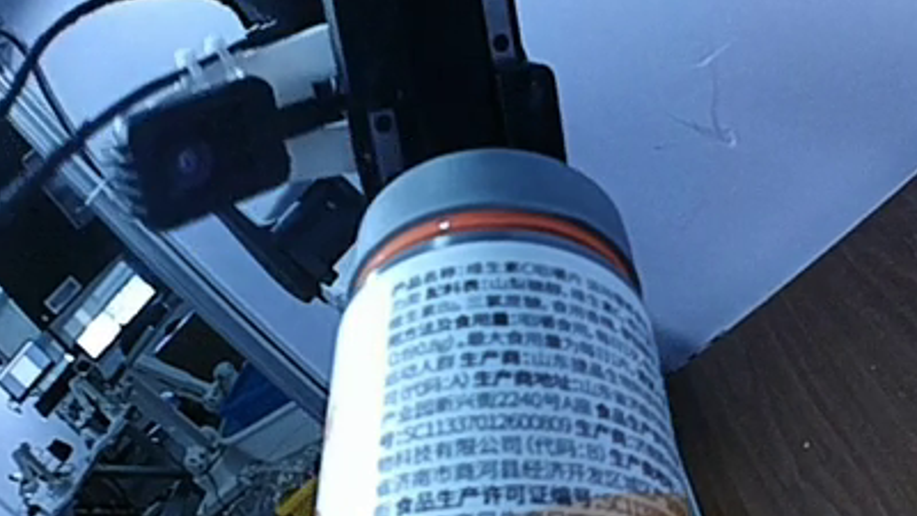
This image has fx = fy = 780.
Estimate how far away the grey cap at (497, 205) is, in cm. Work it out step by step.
True size ≈ 4.1 cm
Edge pixels: (370, 204), (615, 206)
Size in the image = √((615 − 370)² + (206 − 204)²) = 245 px
Distance = focal length × true size / size in the image = 780 × 4.1 / 245 = 13.1 cm
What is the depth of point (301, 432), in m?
1.03
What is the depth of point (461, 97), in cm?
25.0
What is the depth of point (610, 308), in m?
0.11
